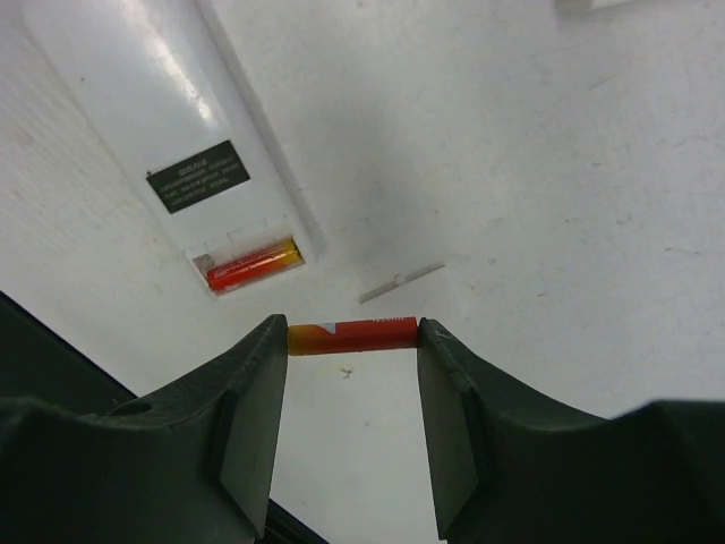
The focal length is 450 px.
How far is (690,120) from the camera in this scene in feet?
0.648

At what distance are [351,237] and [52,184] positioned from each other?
0.130 meters

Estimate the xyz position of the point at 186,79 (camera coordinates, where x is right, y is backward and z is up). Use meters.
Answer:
(-0.061, -0.155, 0.067)

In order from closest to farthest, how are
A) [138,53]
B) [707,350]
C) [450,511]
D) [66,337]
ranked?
1. [450,511]
2. [138,53]
3. [66,337]
4. [707,350]

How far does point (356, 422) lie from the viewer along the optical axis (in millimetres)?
279

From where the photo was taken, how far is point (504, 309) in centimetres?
24.3

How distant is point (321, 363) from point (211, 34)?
168 millimetres

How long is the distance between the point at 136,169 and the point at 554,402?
0.530ft

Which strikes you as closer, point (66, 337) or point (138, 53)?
point (138, 53)

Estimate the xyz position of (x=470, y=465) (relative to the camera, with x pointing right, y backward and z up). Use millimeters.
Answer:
(19, -77, -34)

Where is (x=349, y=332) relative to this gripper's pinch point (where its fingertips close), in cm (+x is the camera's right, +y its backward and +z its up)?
(-0.1, 0.4, -0.1)

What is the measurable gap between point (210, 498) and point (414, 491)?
0.288 meters

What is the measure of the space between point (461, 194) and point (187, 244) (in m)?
0.123

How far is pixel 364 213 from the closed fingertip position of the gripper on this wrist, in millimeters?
72

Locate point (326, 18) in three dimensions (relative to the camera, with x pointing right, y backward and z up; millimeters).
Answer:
(-12, -164, 93)

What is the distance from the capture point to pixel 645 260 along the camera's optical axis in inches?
9.25

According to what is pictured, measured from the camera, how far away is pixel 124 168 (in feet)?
0.550

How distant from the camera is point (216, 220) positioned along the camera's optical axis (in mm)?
182

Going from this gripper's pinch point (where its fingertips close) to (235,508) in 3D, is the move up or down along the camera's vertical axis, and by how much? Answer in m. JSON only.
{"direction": "down", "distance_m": 0.026}

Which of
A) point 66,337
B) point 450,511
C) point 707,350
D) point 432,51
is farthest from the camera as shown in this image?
point 707,350

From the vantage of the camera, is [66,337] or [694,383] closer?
[66,337]

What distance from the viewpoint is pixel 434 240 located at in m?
0.217

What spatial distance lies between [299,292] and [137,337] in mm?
88

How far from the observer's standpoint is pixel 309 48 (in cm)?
16.9

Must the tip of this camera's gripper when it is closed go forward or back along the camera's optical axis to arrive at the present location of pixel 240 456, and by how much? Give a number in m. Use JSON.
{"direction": "back", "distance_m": 0.063}

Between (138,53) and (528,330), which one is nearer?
(138,53)

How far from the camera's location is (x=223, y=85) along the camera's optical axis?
156 mm
